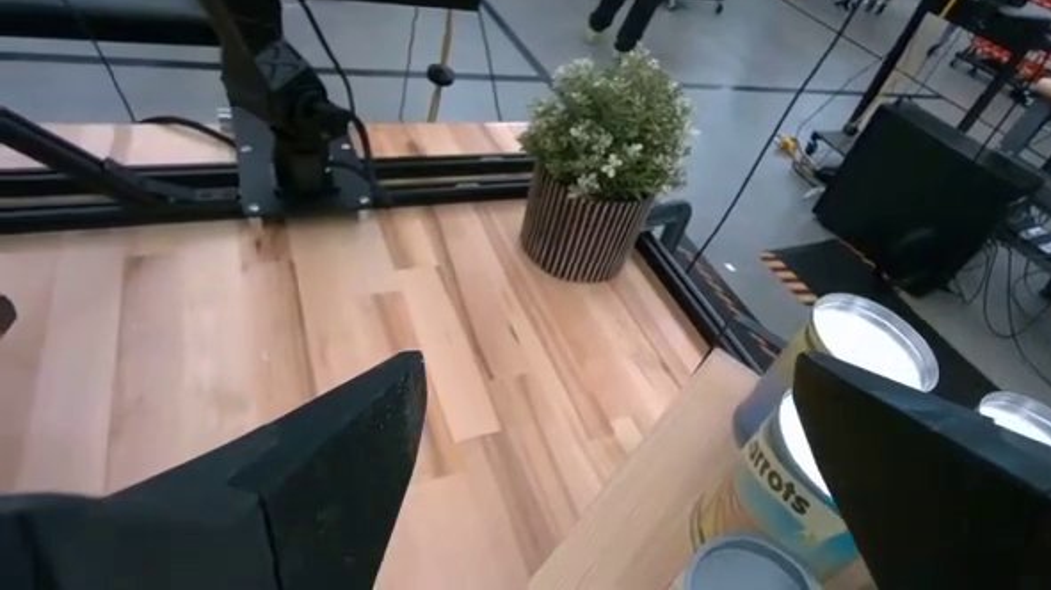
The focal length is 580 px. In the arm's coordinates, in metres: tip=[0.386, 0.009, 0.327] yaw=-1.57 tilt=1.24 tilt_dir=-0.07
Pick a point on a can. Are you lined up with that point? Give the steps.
Can: at (1021, 414)
Going straight down, the gripper lands: below the image
Error right in the image ≈ 0.244 m
Error up in the image ≈ 0.101 m
Image right, in the arm's axes = (cos(yaw), sin(yaw)) = (cos(-1.57), sin(-1.57)) = (0.001, -1.000)
Image up, in the arm's axes = (-sin(yaw), cos(yaw)) = (1.000, 0.001)
Move = error right × image right + error up × image up = 0.244 × (0.001, -1.000) + 0.101 × (1.000, 0.001) = (0.101, -0.244) m
Target = tip + move = (0.386, 0.009) + (0.101, -0.244) = (0.487, -0.235) m
Distance to move = √(0.101² + (-0.244)²) = 0.264 m
Lined up (within 0.02 m)? 0.264 ≥ 0.02, so no
